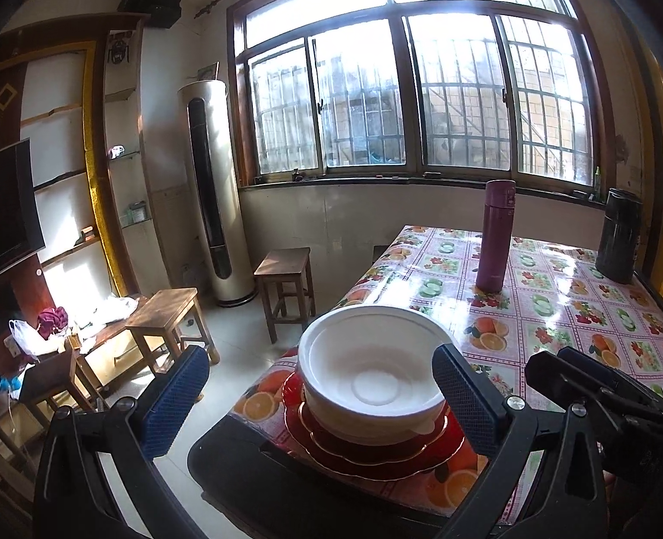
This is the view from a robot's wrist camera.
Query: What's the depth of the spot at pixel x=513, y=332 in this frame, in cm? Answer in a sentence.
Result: Looking through the camera, the spot at pixel x=513, y=332 is about 35.5 cm away.
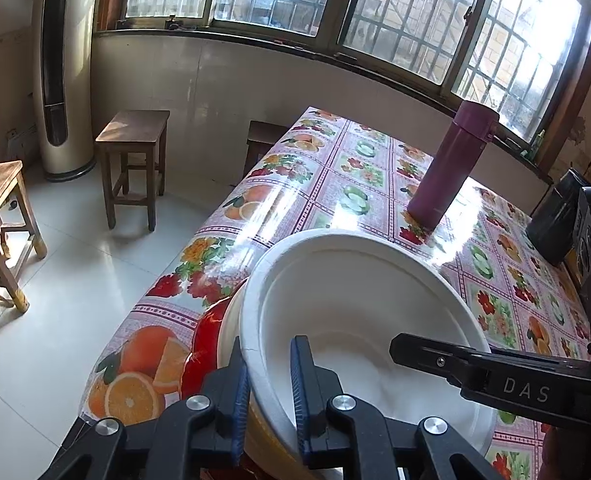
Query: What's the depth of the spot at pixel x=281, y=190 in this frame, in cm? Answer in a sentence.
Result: Looking through the camera, the spot at pixel x=281, y=190 is about 40.3 cm away.
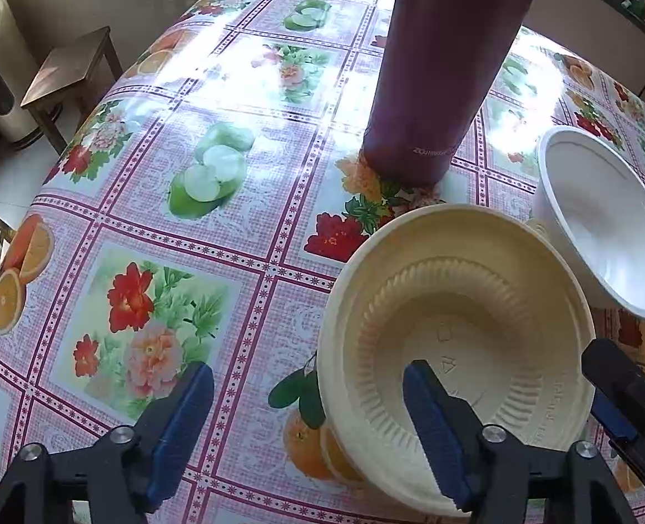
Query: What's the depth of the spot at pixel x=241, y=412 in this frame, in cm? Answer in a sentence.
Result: Looking through the camera, the spot at pixel x=241, y=412 is about 15.9 cm away.
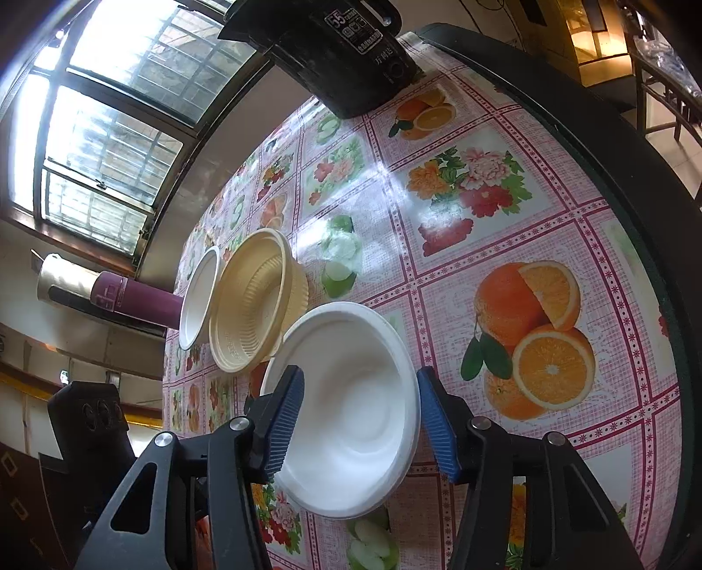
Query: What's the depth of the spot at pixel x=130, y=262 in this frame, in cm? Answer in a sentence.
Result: Looking through the camera, the spot at pixel x=130, y=262 is about 163.2 cm away.
